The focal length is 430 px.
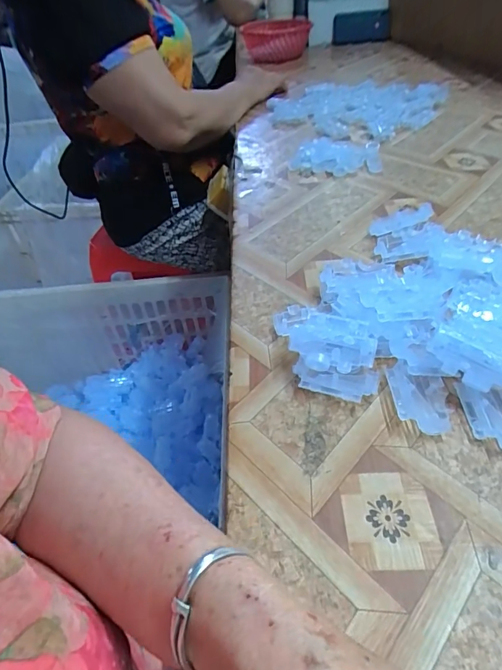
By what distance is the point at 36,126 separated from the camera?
1813 millimetres

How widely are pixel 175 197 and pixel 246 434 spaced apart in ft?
2.10

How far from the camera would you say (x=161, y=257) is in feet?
3.07

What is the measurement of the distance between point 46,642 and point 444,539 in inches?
9.00

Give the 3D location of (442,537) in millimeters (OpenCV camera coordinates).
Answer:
(121, 128, 271)

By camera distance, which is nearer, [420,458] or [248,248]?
[420,458]

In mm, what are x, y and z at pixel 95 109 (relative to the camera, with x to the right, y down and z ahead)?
(-275, -397, 756)

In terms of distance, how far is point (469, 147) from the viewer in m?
0.64

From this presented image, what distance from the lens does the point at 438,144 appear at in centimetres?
66.9

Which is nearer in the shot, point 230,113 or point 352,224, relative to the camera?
point 352,224

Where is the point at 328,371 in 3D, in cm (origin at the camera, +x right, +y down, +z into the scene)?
(6.4, 3.0, 35.3)

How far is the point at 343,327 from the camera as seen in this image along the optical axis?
0.35 m

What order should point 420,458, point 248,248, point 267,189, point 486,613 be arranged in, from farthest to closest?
point 267,189, point 248,248, point 420,458, point 486,613

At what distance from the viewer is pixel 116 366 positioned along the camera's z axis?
3.838 ft

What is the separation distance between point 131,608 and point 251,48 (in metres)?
1.15

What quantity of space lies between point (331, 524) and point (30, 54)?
87.4cm

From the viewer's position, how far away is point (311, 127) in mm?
734

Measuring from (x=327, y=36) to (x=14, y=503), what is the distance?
1.20 metres

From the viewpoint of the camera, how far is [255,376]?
377 millimetres

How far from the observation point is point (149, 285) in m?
0.97

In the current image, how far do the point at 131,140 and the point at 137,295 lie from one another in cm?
34.4

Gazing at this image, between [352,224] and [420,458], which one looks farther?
[352,224]

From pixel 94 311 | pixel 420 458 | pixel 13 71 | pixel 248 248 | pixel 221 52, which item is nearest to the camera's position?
pixel 420 458
